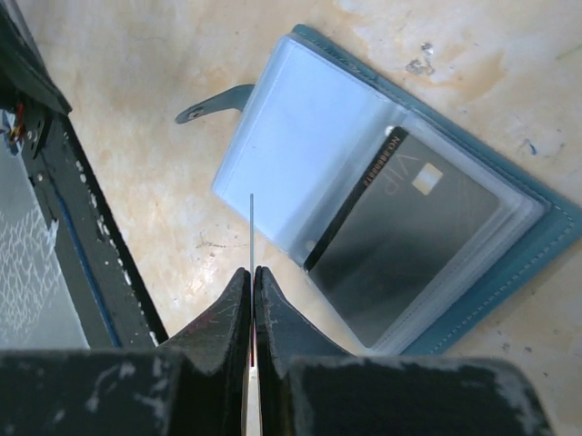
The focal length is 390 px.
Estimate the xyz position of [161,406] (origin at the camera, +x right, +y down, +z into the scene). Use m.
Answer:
(-0.010, 0.015, 0.030)

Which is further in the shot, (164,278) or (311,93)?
(164,278)

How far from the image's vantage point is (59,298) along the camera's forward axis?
0.442m

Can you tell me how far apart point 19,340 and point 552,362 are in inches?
25.75

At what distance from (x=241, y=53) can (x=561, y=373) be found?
22.5 cm

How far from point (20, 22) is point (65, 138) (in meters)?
0.206

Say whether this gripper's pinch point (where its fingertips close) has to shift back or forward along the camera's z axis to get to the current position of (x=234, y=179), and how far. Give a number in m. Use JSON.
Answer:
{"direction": "forward", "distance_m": 0.072}

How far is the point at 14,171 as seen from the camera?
0.523 m

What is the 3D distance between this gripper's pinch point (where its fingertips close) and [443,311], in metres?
0.079

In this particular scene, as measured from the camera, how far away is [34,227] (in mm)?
481

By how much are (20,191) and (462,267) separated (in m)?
0.563

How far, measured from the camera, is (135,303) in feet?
1.121

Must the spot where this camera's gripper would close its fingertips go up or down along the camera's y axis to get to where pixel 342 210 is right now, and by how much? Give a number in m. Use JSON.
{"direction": "up", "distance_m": 0.025}

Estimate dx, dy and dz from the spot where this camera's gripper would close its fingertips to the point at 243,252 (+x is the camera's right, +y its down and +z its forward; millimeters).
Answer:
(-17, 0, 104)

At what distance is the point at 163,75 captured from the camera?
295mm

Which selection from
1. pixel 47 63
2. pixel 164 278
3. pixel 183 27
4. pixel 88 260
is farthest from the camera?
pixel 47 63

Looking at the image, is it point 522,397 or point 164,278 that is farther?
point 164,278

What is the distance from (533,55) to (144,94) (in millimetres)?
269

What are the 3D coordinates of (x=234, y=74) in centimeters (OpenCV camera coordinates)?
(-3.6, -9.0, 24.7)

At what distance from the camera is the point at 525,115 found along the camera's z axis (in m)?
0.152

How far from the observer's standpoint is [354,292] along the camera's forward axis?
184mm

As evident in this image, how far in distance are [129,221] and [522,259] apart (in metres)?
0.299

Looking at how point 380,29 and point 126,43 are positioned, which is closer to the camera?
point 380,29

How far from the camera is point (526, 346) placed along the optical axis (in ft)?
0.515

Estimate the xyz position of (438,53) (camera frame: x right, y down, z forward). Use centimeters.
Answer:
(6.2, -7.0, 17.0)

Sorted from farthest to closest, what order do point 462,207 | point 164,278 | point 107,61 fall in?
point 107,61
point 164,278
point 462,207

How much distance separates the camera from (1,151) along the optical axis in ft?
1.833
